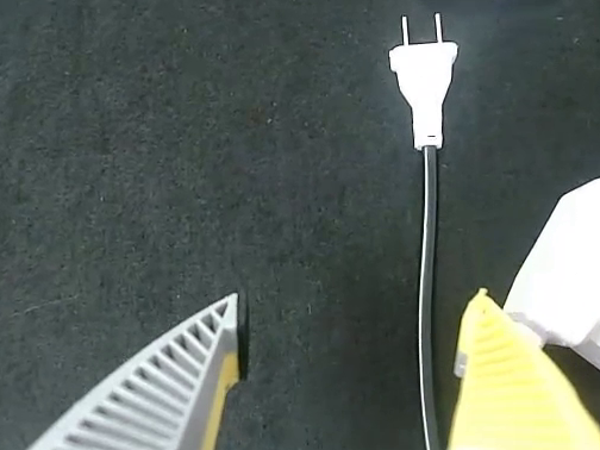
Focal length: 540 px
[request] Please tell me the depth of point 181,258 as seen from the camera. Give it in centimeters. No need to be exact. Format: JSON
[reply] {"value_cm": 19}
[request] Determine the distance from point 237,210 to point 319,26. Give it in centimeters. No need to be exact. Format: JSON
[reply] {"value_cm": 8}
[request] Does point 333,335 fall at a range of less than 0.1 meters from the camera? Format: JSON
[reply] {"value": false}
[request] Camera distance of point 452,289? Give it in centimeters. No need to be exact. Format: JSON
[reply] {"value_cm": 19}
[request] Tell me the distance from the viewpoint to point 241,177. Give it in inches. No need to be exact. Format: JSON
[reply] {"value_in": 8}
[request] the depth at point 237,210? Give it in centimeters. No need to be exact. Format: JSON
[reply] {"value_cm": 20}
